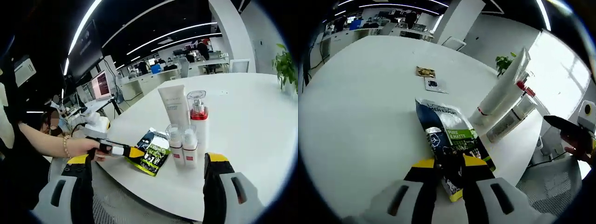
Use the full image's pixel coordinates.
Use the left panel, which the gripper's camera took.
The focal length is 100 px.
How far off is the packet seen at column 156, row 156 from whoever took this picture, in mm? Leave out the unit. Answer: 275
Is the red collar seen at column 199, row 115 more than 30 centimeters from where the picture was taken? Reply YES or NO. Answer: NO
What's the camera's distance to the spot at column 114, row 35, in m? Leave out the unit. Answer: 2.688
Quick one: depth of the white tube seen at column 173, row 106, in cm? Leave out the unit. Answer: 21.2
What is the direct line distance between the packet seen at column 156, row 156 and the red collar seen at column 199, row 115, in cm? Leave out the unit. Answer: 17.8
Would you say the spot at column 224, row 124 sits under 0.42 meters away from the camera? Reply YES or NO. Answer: YES
